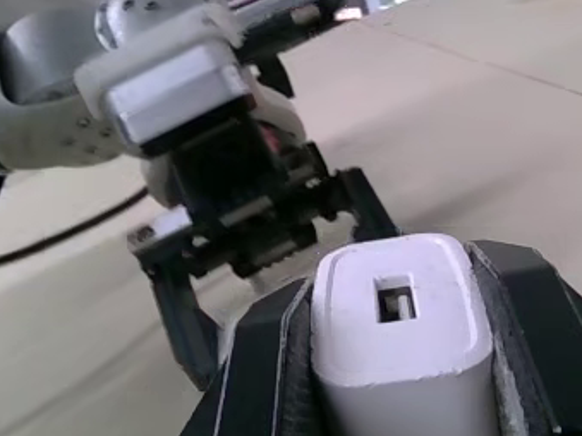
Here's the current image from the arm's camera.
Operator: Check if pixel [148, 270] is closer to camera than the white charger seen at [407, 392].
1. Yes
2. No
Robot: 2. No
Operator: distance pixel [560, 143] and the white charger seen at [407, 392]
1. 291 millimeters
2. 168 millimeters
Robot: 1. 291 millimeters
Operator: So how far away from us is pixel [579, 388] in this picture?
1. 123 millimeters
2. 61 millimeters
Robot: 2. 61 millimeters
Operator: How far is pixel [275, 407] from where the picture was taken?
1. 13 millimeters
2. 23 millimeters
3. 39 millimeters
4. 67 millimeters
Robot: 4. 67 millimeters
